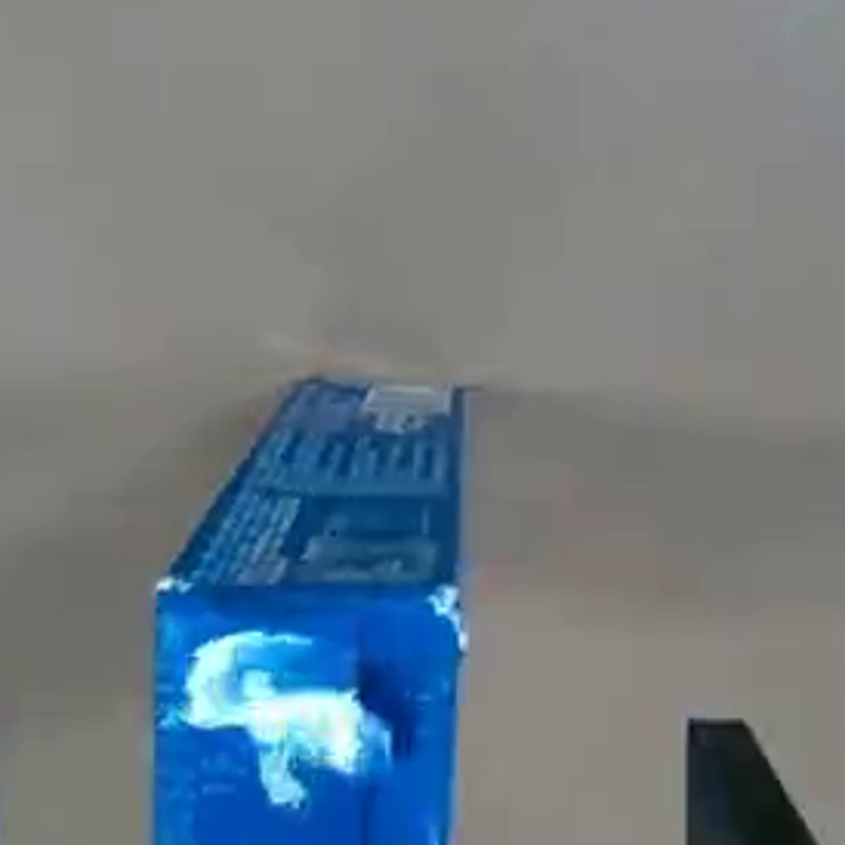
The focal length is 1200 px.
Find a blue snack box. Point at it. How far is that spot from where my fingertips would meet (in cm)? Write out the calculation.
Where the fingertips would meet: pixel (348, 735), depth ≈ 15.6 cm
Blue snack box: pixel (316, 649), depth ≈ 21.4 cm
Ahead = object depth - fingertip depth = 21.4 - 15.6 = 5.8 cm
Right of the fingertips ≈ -0.9 cm
Down from the fingertips ≈ 0.5 cm
Distance = sqrt(ahead^2 + right^2 + down^2) = sqrt(5.8^2 + (-0.9)^2 + 0.5^2) = 5.9 cm
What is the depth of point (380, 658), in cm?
21.4
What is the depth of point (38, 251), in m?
0.379
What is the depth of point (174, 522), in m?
0.391
